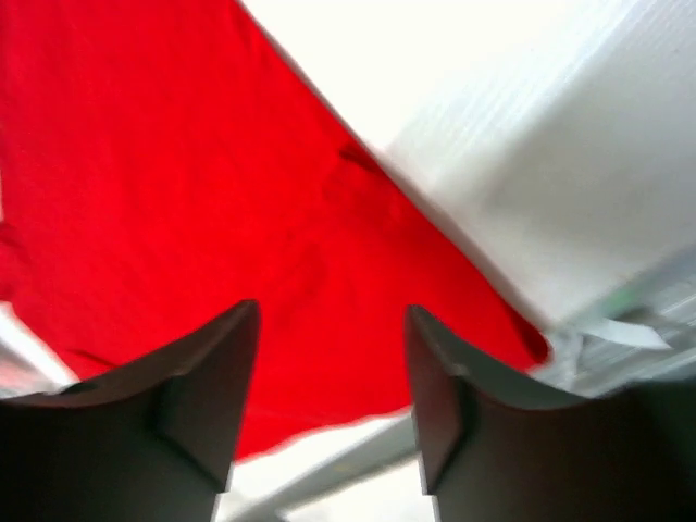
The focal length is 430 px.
Q1. Looking at this photo, what's the depth of the spot at pixel column 345, row 224?
A. 12.4 centimetres
B. 21.6 centimetres
A1. B

Q2. Looking at this photo, what's the depth of the spot at pixel column 333, row 238?
A. 22.6 centimetres
B. 14.3 centimetres
A2. A

Q3. Looking at this photo, what's the depth of the spot at pixel column 12, row 283?
A. 12.7 centimetres
B. 47.6 centimetres
C. 19.8 centimetres
D. 30.7 centimetres
A3. B

Q4. Looking at this photo, what's the depth of the spot at pixel column 461, row 364?
A. 5.0 centimetres
B. 29.8 centimetres
C. 9.0 centimetres
D. 16.4 centimetres
A4. C

Q5. Looking at this photo, what's the depth of the spot at pixel column 140, row 23?
A. 12.7 centimetres
B. 19.5 centimetres
A5. B

Q6. Looking at this photo, what's the depth of the spot at pixel column 373, row 347?
A. 26.6 centimetres
B. 53.9 centimetres
C. 37.9 centimetres
A6. A

